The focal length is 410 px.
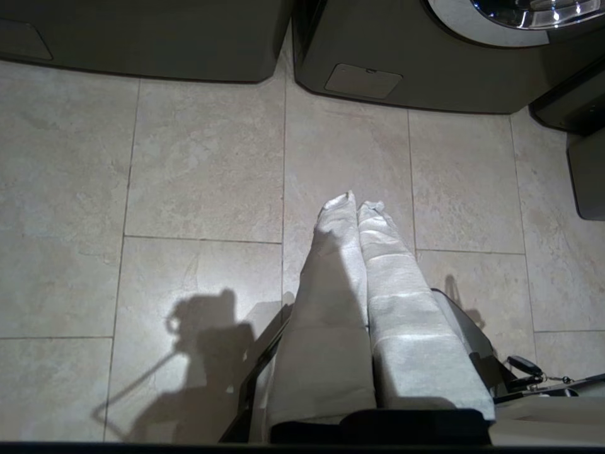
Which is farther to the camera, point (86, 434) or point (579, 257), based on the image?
point (579, 257)

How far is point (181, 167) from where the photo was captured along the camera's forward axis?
3.103ft

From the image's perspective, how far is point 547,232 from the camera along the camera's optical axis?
1.150m

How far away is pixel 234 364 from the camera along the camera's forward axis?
34.69 inches

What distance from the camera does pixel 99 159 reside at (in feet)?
2.976

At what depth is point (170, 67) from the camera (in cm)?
92.7

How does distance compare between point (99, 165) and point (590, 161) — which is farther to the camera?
point (590, 161)

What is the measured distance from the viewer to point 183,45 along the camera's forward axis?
33.53 inches

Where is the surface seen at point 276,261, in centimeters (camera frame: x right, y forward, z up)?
(-6.2, 95.1, -7.9)

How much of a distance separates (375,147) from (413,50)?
26.7 cm

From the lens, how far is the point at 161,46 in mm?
857

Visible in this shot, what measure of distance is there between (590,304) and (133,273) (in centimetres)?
121.0

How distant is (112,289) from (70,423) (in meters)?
0.260

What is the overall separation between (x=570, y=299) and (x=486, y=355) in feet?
1.879

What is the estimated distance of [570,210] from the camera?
3.896 feet

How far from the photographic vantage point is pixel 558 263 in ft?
3.721

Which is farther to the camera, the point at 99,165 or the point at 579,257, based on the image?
the point at 579,257

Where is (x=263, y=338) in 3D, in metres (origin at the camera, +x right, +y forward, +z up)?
(-0.087, 0.906, -0.245)

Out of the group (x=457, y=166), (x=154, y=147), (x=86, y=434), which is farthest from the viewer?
(x=457, y=166)

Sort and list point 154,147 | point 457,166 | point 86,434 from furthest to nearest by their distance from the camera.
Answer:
1. point 457,166
2. point 154,147
3. point 86,434

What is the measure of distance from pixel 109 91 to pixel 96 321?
1.668 ft

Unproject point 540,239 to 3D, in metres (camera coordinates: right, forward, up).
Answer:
(0.674, 1.138, -0.037)

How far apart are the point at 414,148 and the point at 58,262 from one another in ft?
2.910
